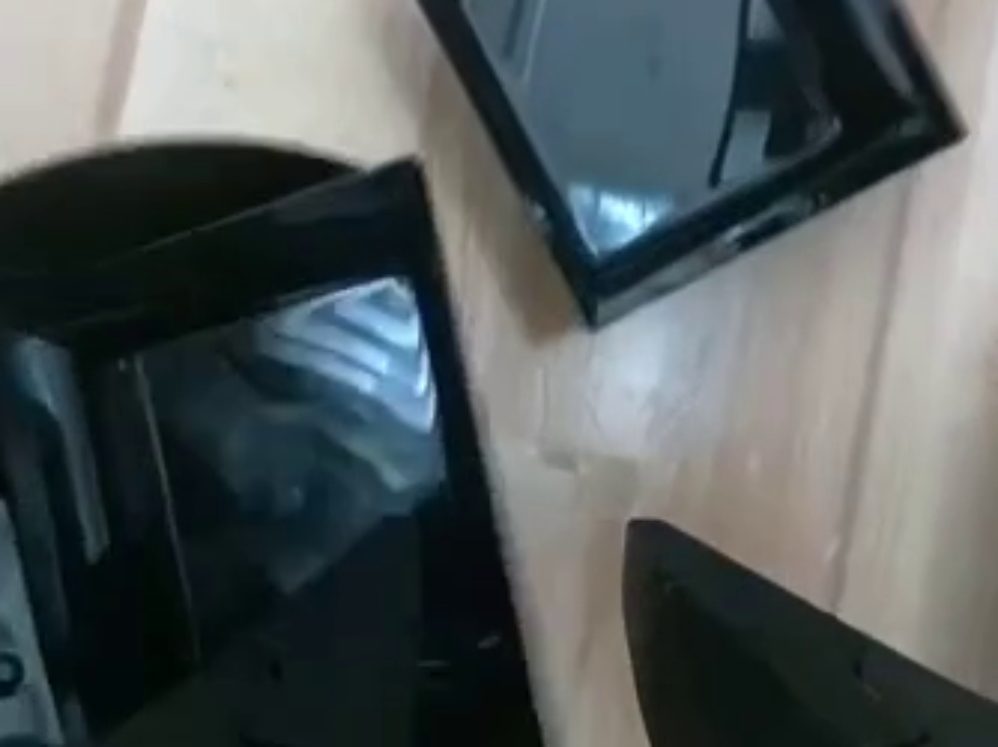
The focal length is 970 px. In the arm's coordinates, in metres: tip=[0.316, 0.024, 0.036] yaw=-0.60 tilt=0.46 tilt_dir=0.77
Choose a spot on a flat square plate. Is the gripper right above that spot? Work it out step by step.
Flat square plate: pixel (673, 55)
Spot straight below the gripper: (481, 534)
Offset right in the image ≈ 0.027 m
Offset up in the image ≈ 0.070 m
Image right, in the arm's axes = (cos(yaw), sin(yaw)) = (cos(-0.60), sin(-0.60)) = (0.825, -0.565)
Image up, in the arm's axes = (-sin(yaw), cos(yaw)) = (0.565, 0.825)
Move = offset right × image right + offset up × image up = 0.027 × (0.825, -0.565) + 0.070 × (0.565, 0.825) = (0.062, 0.042) m
New position = tip + move = (0.316, 0.024) + (0.062, 0.042) = (0.378, 0.066) m
Length of the move = √(0.062² + 0.042²) = 0.075 m
Lined up (within 0.02 m)? 0.075 ≥ 0.02, so no
